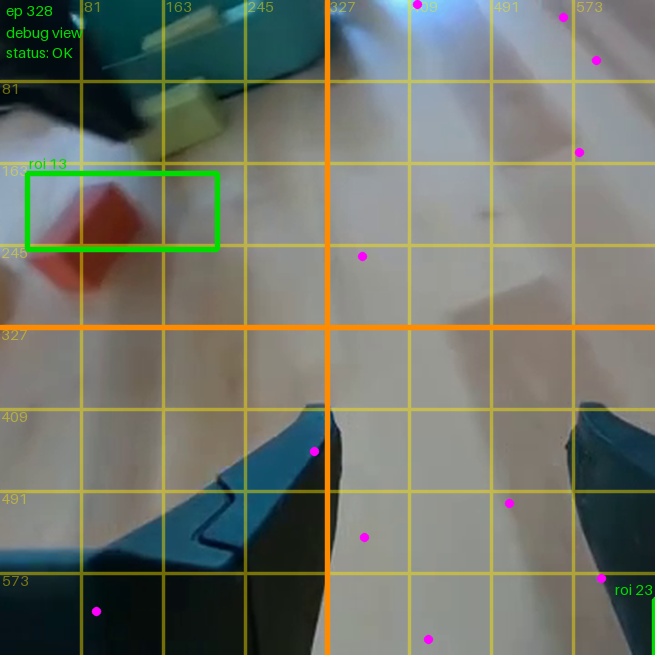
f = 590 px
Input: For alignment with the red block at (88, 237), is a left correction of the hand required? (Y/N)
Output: Y
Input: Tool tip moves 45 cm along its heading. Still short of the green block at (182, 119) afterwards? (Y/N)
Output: N
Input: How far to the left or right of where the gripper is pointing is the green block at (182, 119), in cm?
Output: Estimate: 15.8 cm left.
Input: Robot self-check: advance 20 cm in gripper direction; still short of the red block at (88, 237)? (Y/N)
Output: Y
